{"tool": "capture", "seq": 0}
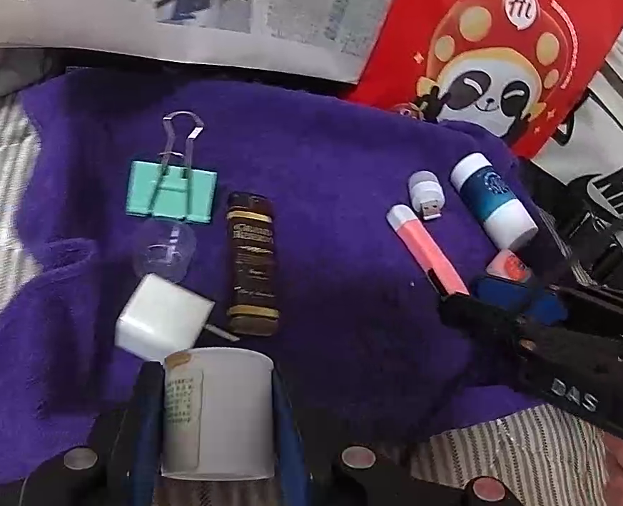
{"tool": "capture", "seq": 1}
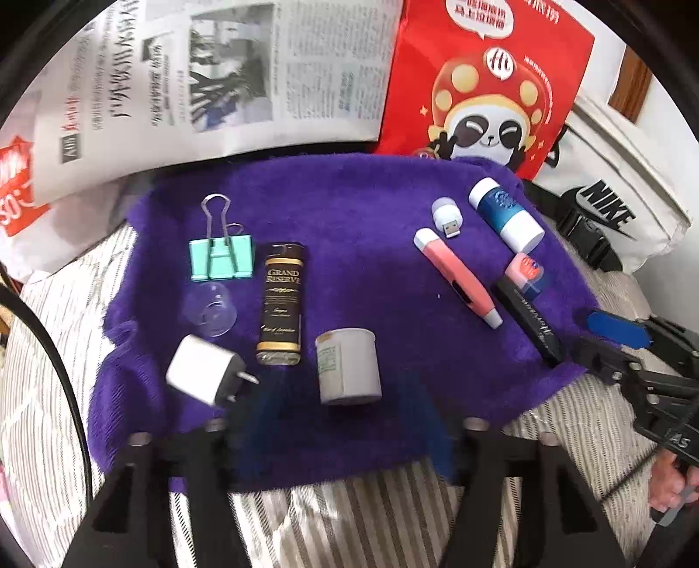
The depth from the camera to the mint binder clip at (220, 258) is 155 millimeters.
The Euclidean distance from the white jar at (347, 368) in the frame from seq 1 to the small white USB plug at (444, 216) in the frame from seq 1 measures 147 millimeters.
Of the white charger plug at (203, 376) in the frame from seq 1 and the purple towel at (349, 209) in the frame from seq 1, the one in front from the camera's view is the white charger plug.
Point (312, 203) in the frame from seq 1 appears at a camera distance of 202 millimeters.
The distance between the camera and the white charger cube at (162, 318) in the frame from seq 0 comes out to 152 millimeters.
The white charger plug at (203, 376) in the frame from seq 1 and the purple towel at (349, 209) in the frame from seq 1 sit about 161 millimeters from each other.
